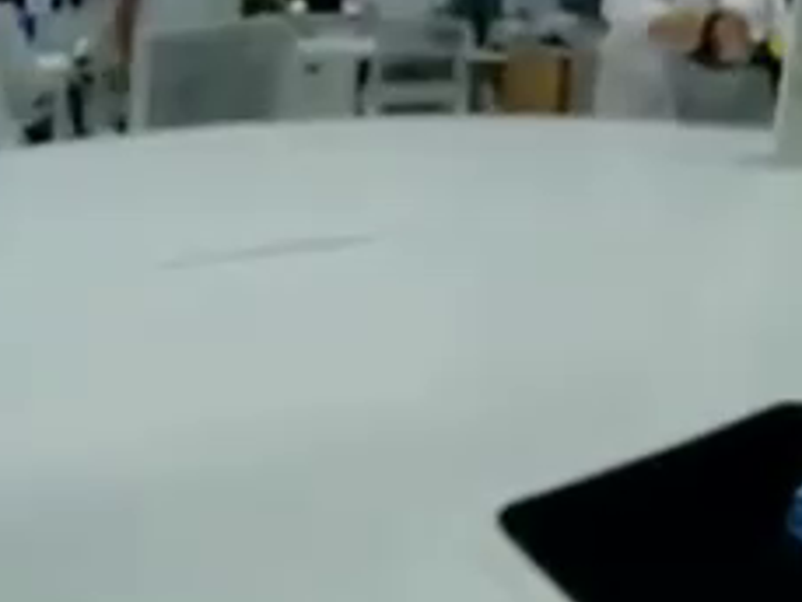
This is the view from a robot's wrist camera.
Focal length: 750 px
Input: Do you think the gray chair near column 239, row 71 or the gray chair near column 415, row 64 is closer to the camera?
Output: The gray chair near column 239, row 71
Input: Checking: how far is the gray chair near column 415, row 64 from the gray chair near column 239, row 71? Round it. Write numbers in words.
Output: One hundred twenty-nine centimetres
